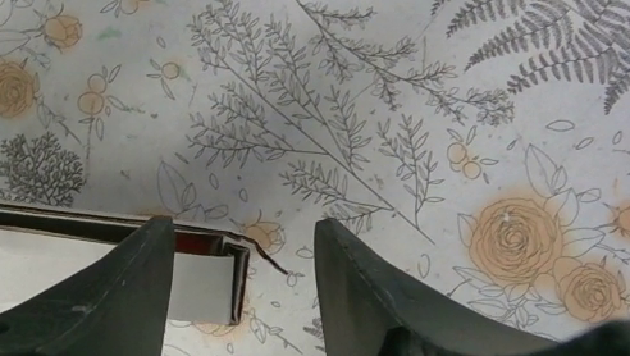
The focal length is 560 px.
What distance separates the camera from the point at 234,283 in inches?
7.12

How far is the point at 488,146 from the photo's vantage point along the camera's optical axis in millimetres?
270

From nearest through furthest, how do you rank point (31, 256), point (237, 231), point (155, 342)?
point (155, 342)
point (31, 256)
point (237, 231)

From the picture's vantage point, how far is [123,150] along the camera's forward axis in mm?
258

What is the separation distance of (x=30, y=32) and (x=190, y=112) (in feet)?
0.295

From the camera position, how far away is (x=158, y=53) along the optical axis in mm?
260

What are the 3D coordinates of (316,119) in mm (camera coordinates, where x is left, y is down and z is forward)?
(0, -28, 265)

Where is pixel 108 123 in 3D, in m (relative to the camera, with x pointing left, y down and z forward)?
(0.100, -0.026, 0.258)

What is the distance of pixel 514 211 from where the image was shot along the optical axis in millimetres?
270

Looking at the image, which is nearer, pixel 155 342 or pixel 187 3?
pixel 155 342

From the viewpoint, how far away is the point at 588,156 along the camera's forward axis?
10.75 inches

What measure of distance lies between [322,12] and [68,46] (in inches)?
4.92

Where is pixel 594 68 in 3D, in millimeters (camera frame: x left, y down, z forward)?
(-130, -52, 274)

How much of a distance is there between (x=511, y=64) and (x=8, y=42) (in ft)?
0.800

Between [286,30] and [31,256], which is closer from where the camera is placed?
[31,256]

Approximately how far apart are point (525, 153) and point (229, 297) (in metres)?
0.163

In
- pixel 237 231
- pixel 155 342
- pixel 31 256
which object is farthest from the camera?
pixel 237 231

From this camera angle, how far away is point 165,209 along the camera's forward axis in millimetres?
259

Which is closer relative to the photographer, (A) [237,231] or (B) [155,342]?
(B) [155,342]

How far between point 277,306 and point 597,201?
156mm

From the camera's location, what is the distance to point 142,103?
0.850 ft

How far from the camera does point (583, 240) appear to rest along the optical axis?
272 mm

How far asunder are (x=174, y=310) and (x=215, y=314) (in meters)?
0.013
